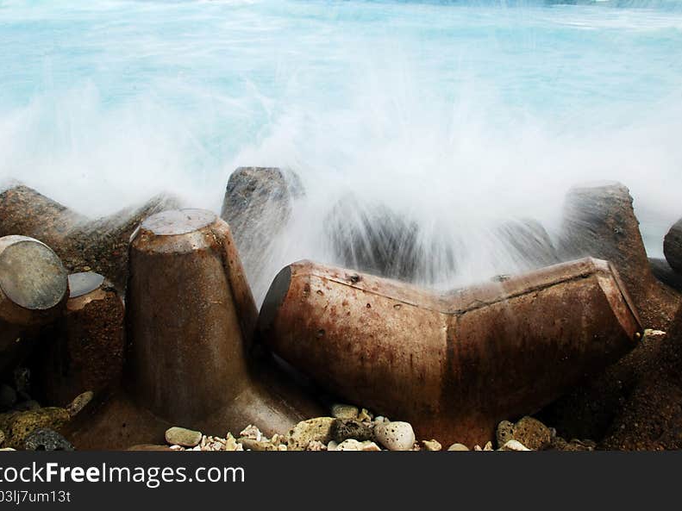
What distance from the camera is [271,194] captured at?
3.55 meters

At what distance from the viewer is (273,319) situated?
2194 millimetres

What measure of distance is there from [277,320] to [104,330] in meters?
0.73

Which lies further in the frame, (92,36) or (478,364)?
(92,36)

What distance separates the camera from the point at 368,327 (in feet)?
7.16

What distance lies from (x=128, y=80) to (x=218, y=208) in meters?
7.83

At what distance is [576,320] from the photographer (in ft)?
6.88

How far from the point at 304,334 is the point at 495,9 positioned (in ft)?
66.0

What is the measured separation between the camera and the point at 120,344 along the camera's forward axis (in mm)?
2388

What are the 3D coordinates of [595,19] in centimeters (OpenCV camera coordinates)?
(687, -637, 1549)

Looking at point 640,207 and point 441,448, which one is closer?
point 441,448

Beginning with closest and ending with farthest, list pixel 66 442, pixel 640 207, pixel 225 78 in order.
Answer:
pixel 66 442, pixel 640 207, pixel 225 78

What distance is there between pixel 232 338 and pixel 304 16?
1617cm

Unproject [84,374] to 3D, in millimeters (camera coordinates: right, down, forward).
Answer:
(-1041, 484, 2366)

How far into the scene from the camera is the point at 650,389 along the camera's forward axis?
2134 mm

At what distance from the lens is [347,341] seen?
2172 millimetres

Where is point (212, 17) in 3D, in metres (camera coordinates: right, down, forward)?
(-3.58, -6.64, 16.18)

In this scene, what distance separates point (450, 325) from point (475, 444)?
47 cm

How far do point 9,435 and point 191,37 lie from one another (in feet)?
45.8

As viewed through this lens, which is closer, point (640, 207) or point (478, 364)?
point (478, 364)

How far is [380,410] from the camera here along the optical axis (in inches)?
88.3

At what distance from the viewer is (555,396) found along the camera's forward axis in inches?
89.6

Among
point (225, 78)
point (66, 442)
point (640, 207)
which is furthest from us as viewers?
point (225, 78)
